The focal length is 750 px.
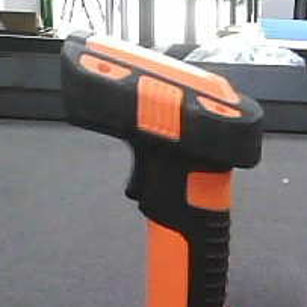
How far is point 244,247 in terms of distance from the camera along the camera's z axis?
0.600 metres

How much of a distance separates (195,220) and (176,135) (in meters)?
0.051

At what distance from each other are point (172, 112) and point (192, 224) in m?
0.064

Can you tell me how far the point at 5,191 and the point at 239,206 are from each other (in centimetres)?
22.4

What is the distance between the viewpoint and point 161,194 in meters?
0.388

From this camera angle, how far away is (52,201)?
70.9 centimetres

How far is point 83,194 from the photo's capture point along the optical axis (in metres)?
0.727

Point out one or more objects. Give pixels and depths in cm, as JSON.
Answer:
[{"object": "scanner gun", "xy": [168, 195], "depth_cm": 38.8}]

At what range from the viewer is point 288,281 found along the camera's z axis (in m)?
0.538

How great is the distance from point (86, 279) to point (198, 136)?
0.709 feet

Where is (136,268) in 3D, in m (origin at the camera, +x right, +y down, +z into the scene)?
(-0.013, 0.086, 0.562)

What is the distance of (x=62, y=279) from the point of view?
546mm

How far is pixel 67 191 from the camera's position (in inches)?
29.06

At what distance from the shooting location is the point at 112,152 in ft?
2.870

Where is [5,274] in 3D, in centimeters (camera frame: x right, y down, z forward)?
(-10.6, 8.8, 55.7)
